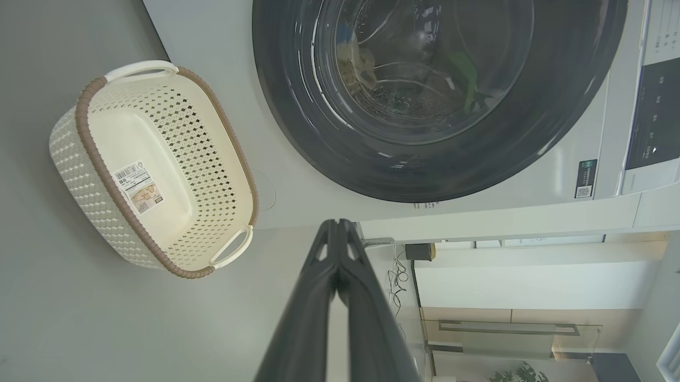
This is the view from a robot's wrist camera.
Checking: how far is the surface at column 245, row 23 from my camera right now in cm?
42.1 centimeters
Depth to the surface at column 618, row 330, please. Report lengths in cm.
329.7 centimeters
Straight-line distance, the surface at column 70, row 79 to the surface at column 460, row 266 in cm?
390.3 centimeters
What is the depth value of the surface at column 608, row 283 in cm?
305.4 centimeters
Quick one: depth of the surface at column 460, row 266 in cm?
353.0 centimeters
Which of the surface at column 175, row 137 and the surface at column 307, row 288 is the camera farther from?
the surface at column 175, row 137
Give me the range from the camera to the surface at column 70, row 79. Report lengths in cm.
36.7 centimeters
